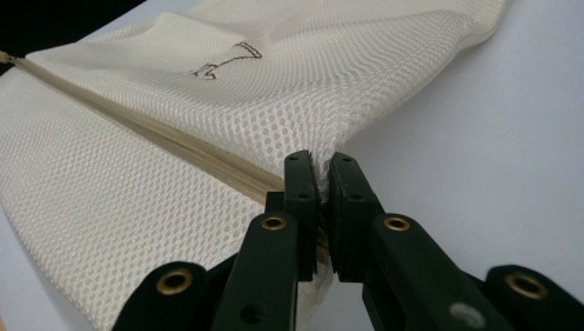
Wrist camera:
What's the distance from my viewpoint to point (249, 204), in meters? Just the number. 0.120
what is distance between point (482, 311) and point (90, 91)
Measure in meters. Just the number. 0.271
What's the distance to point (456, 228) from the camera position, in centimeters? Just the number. 14.9
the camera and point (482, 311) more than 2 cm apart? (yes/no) yes
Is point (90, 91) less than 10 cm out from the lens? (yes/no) no
